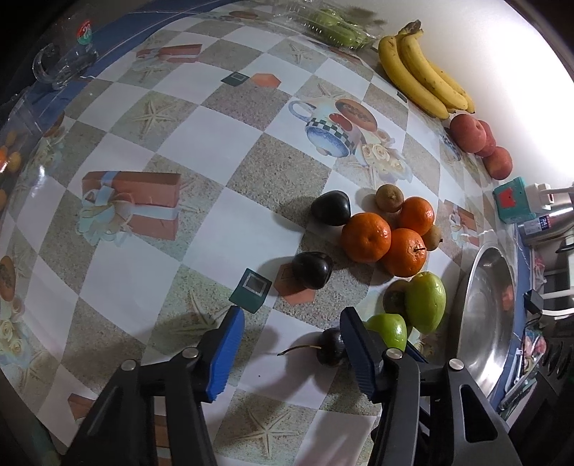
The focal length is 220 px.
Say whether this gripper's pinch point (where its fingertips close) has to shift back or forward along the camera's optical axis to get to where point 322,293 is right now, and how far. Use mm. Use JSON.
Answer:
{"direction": "forward", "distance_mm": 24}

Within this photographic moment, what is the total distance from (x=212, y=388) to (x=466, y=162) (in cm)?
44.3

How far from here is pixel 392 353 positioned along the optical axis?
7.5cm

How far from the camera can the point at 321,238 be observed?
0.162 m

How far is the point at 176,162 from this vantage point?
0.139 m

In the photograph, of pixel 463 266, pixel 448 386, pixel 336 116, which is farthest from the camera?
pixel 463 266

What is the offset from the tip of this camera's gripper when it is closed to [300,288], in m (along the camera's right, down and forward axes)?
(0.007, -0.010, 0.020)

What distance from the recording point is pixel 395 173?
198 mm

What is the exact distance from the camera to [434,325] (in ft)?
0.490

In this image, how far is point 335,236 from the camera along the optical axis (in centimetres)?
16.6

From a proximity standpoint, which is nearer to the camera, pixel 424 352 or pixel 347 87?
pixel 424 352

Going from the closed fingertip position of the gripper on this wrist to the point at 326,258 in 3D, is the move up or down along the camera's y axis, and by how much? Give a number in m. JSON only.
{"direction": "up", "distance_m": 0.031}

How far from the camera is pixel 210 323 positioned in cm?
12.9

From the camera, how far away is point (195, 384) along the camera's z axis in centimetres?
6.4

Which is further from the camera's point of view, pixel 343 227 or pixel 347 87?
pixel 347 87

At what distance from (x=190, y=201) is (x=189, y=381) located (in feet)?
0.380

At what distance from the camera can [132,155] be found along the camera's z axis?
0.128 m

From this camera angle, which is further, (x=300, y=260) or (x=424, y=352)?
(x=424, y=352)

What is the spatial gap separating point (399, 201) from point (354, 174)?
0.047m

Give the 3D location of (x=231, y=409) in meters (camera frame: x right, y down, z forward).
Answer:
(-0.041, 0.108, 0.121)

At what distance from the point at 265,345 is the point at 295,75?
0.264 m

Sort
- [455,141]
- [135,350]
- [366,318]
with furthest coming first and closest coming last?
[455,141], [366,318], [135,350]

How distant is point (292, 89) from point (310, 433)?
31.6 centimetres

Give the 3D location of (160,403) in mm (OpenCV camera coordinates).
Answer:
(-90, 104, 106)

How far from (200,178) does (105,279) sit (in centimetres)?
10.0

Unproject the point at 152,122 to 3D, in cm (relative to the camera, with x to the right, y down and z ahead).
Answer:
(-11.8, -11.1, 13.6)

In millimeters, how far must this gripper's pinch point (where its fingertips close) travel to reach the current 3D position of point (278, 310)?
15
